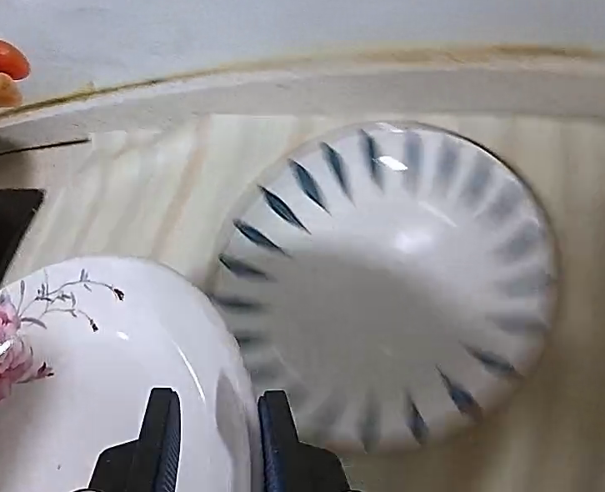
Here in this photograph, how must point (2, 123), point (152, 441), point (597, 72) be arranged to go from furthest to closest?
1. point (2, 123)
2. point (597, 72)
3. point (152, 441)

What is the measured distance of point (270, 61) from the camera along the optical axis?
33.3cm

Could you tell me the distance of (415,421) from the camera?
0.762 feet

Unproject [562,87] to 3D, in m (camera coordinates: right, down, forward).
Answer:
(0.154, -0.091, 0.263)

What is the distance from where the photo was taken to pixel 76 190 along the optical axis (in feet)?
1.37

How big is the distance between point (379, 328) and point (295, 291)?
5.5cm

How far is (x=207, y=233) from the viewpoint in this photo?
33.7 centimetres

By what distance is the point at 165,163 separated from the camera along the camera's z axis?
388 millimetres

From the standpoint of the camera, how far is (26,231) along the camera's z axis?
0.42 meters

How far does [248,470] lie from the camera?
0.11 metres

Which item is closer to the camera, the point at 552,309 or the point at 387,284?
the point at 552,309

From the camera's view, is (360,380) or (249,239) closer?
(360,380)

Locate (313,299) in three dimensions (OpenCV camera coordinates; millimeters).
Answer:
(6, 29, 285)

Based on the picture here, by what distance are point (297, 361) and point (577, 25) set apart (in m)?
0.24

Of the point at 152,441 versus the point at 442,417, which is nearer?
the point at 152,441

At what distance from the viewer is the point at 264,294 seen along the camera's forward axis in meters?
0.29

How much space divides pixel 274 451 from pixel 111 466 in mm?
33

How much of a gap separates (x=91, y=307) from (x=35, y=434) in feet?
0.18

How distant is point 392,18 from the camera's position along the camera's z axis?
0.28 metres

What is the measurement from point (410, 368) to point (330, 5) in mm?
204

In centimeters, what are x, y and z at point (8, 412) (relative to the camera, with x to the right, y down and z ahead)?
(-11.5, 6.6, 17.3)

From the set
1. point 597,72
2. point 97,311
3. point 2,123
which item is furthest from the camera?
point 2,123

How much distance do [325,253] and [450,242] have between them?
72 mm
